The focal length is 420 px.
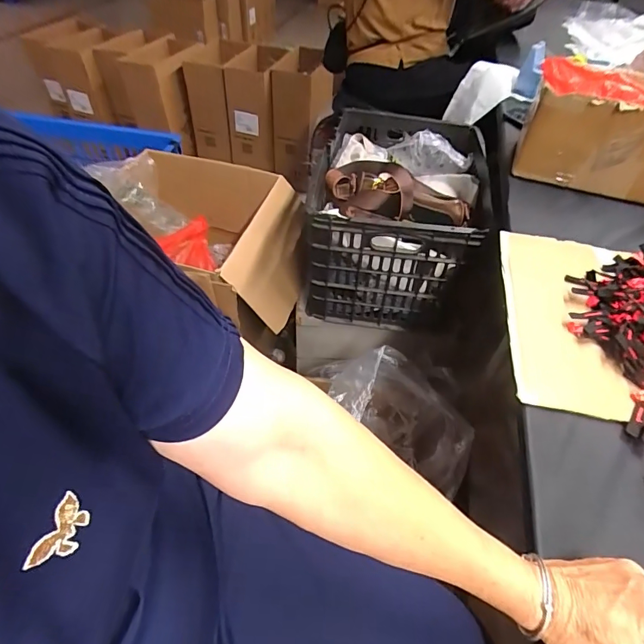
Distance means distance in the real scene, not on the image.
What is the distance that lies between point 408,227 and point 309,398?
0.522 m

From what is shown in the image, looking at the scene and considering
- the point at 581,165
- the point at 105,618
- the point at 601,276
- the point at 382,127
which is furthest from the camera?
the point at 382,127

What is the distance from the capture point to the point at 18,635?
0.167 metres

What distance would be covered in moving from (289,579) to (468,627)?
0.173 metres

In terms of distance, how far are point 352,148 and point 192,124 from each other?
1.148 meters

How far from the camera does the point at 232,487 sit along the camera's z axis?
0.272 metres

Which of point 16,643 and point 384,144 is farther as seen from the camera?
point 384,144

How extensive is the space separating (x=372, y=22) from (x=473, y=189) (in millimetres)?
565

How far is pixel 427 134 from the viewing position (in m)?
1.008

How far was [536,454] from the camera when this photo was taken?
1.403ft

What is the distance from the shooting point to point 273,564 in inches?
15.37

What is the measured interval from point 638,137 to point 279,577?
784 mm

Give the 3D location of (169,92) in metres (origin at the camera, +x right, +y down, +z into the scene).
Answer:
(-0.620, -0.931, 1.704)

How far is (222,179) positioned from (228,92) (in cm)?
83.5

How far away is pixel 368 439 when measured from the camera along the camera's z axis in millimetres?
303

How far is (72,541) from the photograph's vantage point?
184mm

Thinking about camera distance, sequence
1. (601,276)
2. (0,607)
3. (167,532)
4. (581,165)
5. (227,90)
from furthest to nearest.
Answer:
(227,90) > (581,165) > (601,276) > (167,532) > (0,607)

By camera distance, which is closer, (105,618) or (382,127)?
(105,618)

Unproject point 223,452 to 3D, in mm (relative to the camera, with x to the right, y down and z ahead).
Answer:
(-57, 76, 243)

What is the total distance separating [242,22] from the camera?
2.136 m

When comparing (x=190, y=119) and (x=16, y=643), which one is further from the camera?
(x=190, y=119)

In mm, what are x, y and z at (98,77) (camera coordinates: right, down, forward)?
(-953, -1044, 1791)

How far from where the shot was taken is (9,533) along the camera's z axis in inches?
6.30
